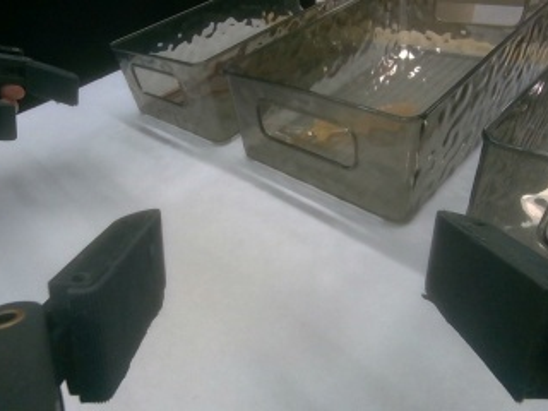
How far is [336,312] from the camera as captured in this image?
19.9 cm

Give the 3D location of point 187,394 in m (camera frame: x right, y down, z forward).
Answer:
(-0.042, 0.091, 0.178)

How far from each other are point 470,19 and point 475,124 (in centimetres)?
19.1

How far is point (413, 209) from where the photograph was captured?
23.4 cm

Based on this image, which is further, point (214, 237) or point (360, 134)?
point (214, 237)

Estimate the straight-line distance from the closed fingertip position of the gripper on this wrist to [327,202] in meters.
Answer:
0.15

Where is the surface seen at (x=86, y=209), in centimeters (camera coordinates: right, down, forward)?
(-15.2, 0.4, 29.7)

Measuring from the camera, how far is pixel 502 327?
0.07 metres

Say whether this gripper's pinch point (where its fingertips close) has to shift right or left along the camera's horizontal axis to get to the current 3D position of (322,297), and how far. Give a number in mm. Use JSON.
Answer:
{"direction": "right", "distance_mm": 22}

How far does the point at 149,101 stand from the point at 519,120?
0.32 metres

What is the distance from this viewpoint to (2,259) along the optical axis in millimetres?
268

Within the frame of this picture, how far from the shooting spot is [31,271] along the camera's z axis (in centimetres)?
25.5

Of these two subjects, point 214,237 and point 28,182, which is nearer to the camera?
point 214,237

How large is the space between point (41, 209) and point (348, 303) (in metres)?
0.26

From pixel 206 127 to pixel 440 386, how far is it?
265 millimetres

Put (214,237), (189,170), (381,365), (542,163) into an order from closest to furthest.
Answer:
(542,163), (381,365), (214,237), (189,170)

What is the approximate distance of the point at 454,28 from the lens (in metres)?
0.39

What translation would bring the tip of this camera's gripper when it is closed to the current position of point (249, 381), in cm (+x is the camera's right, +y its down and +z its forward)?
(-1.7, 7.8, 6.5)

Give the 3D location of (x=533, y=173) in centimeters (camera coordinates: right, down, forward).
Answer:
(10.8, -1.3, 15.7)

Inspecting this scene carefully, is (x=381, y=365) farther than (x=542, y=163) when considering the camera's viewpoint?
Yes

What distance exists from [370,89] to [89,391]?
359 millimetres

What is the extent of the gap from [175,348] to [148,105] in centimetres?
28.0

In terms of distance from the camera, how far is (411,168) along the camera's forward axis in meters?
0.21

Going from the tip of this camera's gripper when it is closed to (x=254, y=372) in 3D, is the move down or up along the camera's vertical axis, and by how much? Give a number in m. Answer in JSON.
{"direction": "down", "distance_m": 0.075}

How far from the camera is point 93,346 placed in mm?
63

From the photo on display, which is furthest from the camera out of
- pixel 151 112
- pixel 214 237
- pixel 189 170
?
pixel 151 112

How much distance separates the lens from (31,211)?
12.07 inches
